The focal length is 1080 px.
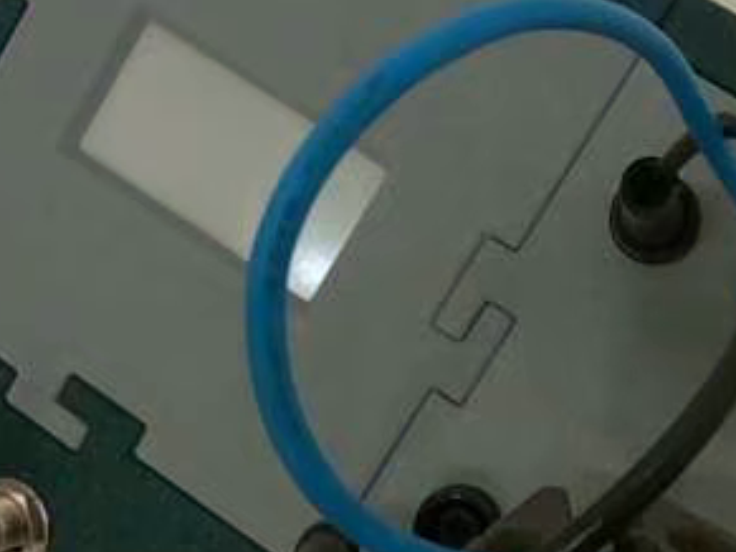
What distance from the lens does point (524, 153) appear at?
16.6 centimetres

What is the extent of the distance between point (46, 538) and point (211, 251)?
5.6cm

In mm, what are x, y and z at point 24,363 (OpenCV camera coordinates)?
(-57, 15, 192)

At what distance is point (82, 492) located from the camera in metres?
0.187

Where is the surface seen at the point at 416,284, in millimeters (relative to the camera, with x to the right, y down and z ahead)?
(8, 2, 171)

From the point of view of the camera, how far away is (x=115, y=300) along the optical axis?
0.614ft

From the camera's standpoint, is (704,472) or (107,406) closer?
(704,472)

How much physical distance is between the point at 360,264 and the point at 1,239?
64 mm

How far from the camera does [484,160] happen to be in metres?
0.168

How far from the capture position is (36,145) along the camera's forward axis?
193mm

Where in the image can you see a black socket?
[456,517]

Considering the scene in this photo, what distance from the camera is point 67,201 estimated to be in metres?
0.191

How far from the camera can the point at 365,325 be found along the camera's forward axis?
0.173m

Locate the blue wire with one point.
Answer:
(292, 241)

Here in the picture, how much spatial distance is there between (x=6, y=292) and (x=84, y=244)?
0.017m

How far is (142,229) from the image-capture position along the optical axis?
0.186 meters

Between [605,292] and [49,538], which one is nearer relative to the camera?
[605,292]

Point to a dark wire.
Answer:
[711,419]

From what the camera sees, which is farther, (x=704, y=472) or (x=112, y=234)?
(x=112, y=234)
